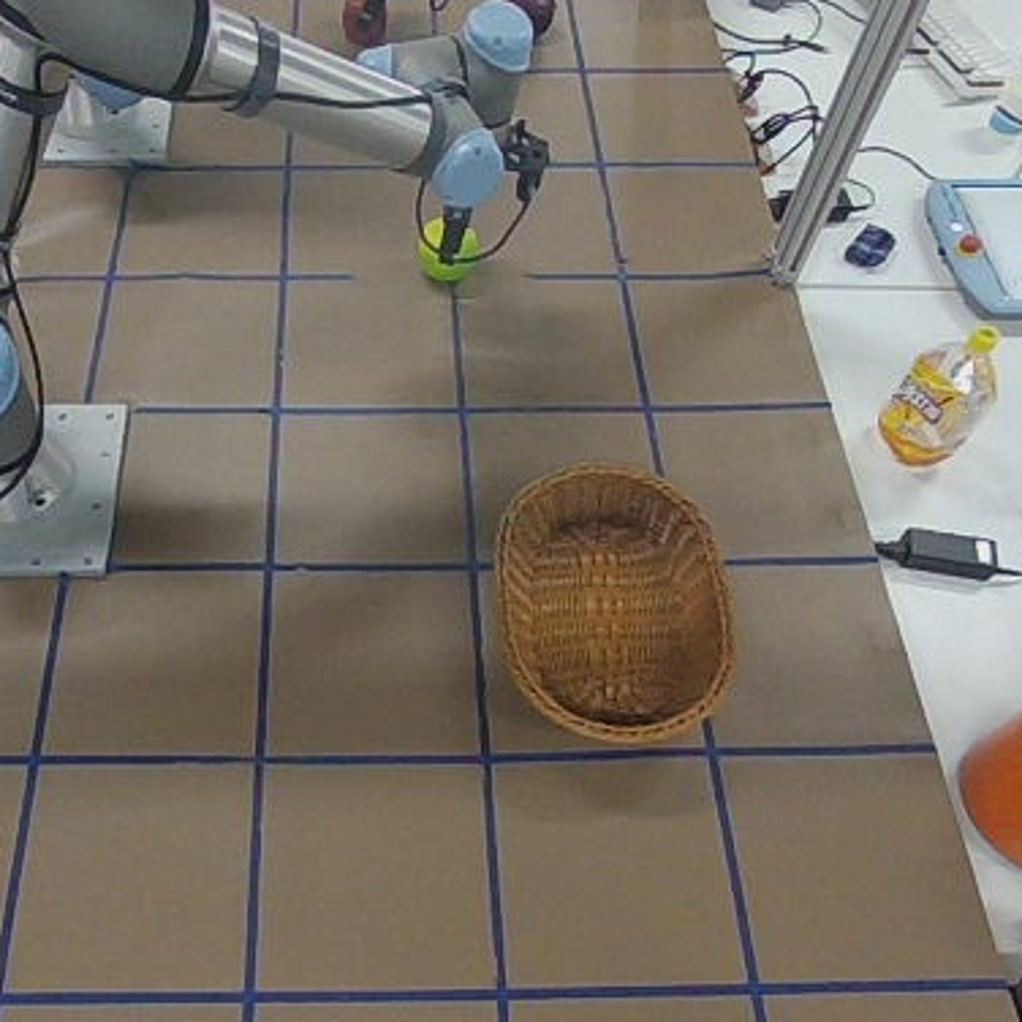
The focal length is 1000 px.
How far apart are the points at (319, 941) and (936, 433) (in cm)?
103.7
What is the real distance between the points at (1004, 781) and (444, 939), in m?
0.605
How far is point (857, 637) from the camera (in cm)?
112.4
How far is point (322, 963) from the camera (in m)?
0.959
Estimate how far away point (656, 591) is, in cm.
113.8
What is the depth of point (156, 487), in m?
1.238
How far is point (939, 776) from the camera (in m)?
1.058
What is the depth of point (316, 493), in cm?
123.0
